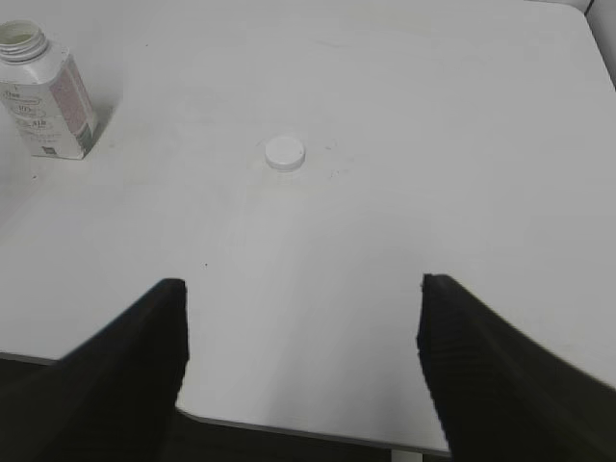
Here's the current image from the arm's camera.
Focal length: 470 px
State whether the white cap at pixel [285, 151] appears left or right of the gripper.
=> left
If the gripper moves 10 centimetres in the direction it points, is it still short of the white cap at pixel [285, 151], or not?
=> yes
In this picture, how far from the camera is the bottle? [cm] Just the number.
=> 39.7
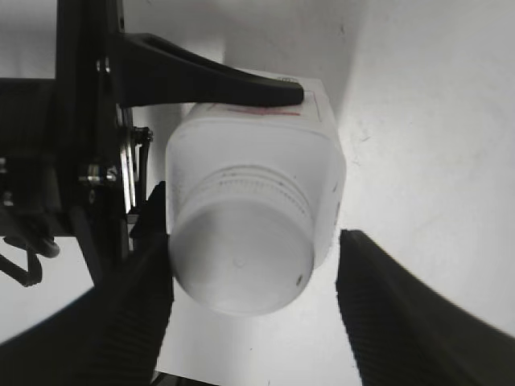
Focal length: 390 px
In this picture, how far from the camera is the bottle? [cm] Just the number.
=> 11.0
